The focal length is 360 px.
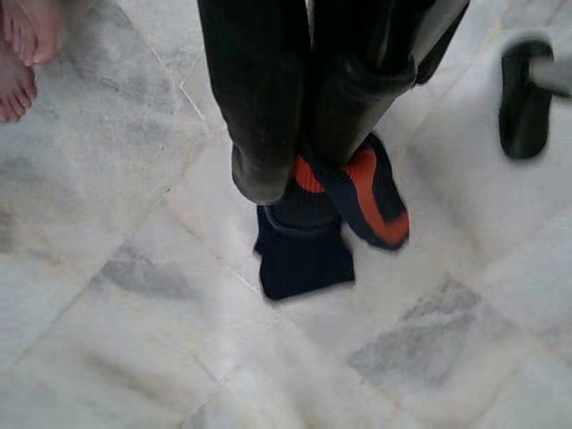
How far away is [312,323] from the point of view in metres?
0.620

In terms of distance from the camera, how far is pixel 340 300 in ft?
2.013

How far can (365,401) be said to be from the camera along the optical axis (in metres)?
0.626

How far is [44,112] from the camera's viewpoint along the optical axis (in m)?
0.620

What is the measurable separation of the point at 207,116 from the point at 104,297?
0.381 metres

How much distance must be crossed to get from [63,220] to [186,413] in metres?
0.423

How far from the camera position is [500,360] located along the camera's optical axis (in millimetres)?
598

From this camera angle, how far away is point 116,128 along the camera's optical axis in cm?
61.4

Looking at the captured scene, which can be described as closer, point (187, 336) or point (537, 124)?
point (537, 124)

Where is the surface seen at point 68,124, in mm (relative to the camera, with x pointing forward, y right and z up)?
(620, -385, 161)

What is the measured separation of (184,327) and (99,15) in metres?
0.550

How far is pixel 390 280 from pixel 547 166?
0.306 meters

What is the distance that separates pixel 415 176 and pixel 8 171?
71.6cm

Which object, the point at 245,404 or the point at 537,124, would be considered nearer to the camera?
the point at 537,124

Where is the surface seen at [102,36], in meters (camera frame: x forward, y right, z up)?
(0.592, -0.311, 0.302)

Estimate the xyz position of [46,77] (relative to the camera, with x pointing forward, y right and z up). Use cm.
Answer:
(60.9, -41.6, 24.0)

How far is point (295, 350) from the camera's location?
62.6 centimetres

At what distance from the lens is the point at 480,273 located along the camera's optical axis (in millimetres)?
592

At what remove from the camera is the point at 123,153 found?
0.617 metres

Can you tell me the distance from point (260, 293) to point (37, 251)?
0.426 metres
